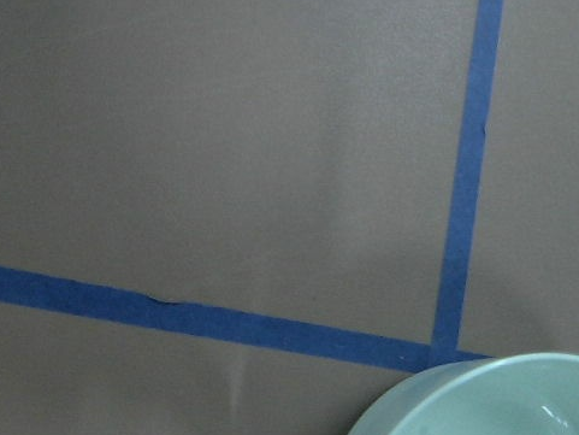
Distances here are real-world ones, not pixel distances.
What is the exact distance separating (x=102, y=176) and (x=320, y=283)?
77 mm

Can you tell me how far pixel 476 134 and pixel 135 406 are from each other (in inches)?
5.72

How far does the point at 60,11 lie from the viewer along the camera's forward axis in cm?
17.4

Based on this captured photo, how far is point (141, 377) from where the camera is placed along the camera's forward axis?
174 mm

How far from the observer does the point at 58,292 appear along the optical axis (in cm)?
17.0

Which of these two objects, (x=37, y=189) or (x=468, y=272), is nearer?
(x=37, y=189)

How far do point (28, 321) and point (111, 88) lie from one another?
2.95 inches

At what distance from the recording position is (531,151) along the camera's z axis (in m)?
0.202

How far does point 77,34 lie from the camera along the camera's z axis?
175 mm

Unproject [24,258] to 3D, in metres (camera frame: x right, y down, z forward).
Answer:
(-0.079, 0.012, 0.169)

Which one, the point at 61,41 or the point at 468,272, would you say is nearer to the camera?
the point at 61,41

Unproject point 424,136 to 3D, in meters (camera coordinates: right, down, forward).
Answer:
(0.047, -0.028, 0.195)

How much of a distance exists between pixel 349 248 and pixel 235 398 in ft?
0.197

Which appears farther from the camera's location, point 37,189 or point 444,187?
point 444,187

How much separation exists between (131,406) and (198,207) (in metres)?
0.064

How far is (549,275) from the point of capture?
201 mm

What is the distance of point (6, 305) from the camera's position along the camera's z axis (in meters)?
0.168

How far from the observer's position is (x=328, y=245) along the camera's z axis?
0.187 metres

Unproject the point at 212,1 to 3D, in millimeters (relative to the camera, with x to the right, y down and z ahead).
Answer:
(-26, -71, 183)

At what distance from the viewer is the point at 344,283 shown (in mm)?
187

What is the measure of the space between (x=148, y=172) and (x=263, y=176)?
0.036m
